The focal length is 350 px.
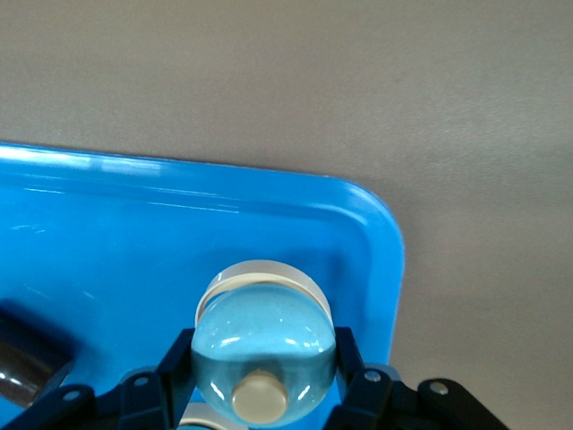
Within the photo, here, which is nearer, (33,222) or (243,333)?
(243,333)

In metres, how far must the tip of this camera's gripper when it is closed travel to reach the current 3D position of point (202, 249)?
0.06

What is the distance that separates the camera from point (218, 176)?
0.489 ft

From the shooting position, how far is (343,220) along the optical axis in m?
0.16

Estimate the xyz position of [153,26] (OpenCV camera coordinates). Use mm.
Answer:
(-68, -96, 174)

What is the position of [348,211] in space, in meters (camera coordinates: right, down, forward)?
(0.026, -0.002, 0.150)

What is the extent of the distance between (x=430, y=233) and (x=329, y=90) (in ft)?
0.30

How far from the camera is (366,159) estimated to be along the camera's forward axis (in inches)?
6.99

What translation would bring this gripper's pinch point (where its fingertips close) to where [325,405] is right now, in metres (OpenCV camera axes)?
(0.032, 0.046, 0.030)

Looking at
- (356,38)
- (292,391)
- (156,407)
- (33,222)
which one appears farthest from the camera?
(33,222)

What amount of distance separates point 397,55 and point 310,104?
4.8cm

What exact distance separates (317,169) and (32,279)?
0.17 m

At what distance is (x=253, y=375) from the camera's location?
0.375 ft

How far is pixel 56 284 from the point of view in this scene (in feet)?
0.65

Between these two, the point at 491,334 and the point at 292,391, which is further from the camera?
the point at 491,334

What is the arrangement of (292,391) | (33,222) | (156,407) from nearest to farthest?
1. (156,407)
2. (292,391)
3. (33,222)

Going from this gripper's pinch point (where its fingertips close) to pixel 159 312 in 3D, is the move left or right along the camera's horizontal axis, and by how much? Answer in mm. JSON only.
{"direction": "left", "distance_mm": 62}

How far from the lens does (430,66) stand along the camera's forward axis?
168 mm

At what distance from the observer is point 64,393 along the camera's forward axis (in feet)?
0.34

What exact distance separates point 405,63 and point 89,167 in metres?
0.15

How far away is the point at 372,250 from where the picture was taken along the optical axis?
0.501 feet

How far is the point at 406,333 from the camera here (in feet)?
0.63

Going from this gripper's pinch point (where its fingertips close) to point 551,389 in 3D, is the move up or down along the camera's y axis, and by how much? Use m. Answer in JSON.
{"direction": "down", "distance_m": 0.037}

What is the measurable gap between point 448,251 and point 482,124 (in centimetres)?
6.6

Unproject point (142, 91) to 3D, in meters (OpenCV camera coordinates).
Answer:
(-0.076, -0.065, 0.179)

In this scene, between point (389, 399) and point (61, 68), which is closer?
point (389, 399)
